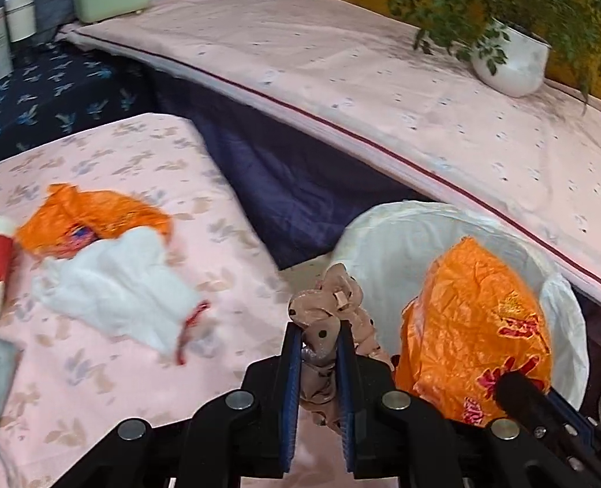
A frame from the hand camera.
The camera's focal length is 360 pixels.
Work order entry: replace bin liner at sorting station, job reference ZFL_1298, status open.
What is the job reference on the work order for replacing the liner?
The job reference is ZFL_1298.
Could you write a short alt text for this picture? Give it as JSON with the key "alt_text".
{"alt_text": "A black robotic gripper holds a crumpled brownish item near a white-lined bin, beside a table with crumpled plastic bags."}
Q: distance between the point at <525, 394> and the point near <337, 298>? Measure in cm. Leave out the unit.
9.9
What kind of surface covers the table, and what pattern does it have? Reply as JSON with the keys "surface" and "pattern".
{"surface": "pale pink tablecloth", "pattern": "leaves or flowers"}
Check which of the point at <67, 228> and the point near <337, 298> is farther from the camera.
point at <67, 228>
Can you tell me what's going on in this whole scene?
A black gripper is holding a crumpled brownish item in front of a bin with a white liner, and a crumpled orange bag with red markings is at the bin too. On the patterned table to the left lie another orange bag and a white one with red at its end. A potted plant stands on a pale patterned cloth in the background.
